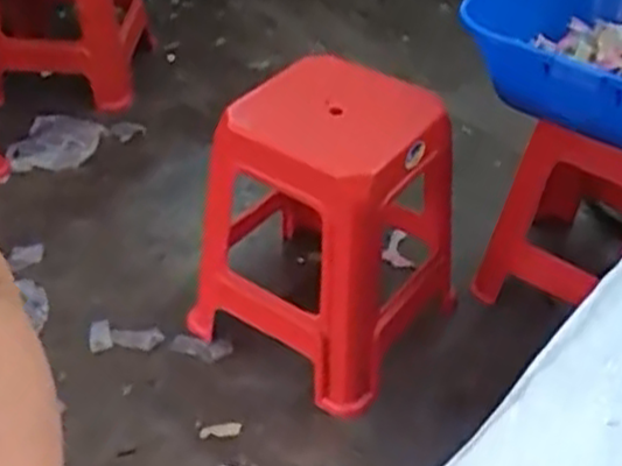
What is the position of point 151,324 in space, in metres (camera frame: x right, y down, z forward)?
(-0.315, 0.181, 1.672)

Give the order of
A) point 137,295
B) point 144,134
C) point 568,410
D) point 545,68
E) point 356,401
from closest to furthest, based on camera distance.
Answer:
point 568,410 → point 545,68 → point 356,401 → point 137,295 → point 144,134

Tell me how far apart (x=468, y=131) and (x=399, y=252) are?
2.277 feet

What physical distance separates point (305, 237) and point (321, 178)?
1.466 ft

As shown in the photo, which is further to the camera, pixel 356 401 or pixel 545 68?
pixel 356 401

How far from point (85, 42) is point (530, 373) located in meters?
1.718

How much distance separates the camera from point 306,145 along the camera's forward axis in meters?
1.336

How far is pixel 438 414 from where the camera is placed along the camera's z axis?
1550 millimetres

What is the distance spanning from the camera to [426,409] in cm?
156.5

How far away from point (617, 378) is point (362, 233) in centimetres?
65.8

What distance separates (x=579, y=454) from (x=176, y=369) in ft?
3.582

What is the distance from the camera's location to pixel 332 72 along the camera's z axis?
138.2cm

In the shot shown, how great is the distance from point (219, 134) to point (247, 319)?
0.346 meters

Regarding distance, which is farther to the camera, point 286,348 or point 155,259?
point 155,259

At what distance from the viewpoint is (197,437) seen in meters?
1.478

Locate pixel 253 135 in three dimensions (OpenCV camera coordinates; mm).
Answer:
(-90, -153, 1330)

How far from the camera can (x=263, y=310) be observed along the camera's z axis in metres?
1.492

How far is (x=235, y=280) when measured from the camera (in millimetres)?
1541

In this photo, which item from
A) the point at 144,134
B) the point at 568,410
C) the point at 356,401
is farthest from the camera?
the point at 144,134

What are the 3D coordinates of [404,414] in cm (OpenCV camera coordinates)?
(17.3, 33.7, 156.5)

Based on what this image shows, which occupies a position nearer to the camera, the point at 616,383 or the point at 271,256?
the point at 616,383

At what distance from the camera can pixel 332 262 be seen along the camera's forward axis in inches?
54.16

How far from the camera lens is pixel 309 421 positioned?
1.532 metres
